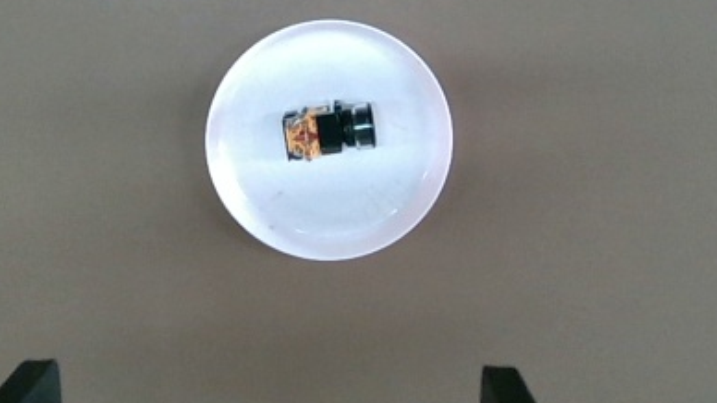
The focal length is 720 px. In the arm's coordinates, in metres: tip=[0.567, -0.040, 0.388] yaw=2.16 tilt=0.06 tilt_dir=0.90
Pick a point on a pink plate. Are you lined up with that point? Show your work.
Pink plate: pixel (283, 202)
Spot straight below the gripper: (294, 117)
Gap right in the image ≈ -0.010 m
Gap up in the image ≈ -0.071 m
Image right, in the arm's axes = (cos(yaw), sin(yaw)) = (cos(2.16), sin(2.16)) = (-0.556, 0.831)
Image up, in the arm's axes = (-sin(yaw), cos(yaw)) = (-0.831, -0.556)
Move = gap right · image right + gap up · image up = -0.010 · (-0.556, 0.831) + (-0.071) · (-0.831, -0.556) = (0.065, 0.031) m
New position = tip + move = (0.567, -0.040) + (0.065, 0.031) = (0.632, -0.009) m
Length of the move = √(0.065² + 0.031²) = 0.072 m
Lined up (within 0.02 m)? 0.072 ≥ 0.02, so no
